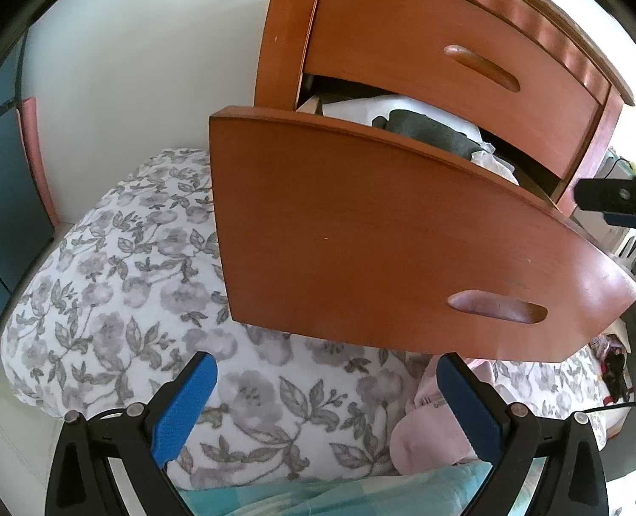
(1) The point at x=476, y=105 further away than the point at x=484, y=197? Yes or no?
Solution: Yes.
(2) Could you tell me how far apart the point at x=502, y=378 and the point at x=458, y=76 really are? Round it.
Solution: 42 cm.
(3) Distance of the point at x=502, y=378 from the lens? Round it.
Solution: 30 cm.
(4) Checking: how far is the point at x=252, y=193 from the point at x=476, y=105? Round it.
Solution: 27 cm.
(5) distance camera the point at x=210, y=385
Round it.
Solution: 10 cm.
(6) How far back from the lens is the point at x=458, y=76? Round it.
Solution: 20 cm.
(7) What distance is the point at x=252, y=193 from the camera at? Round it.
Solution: 11 cm.
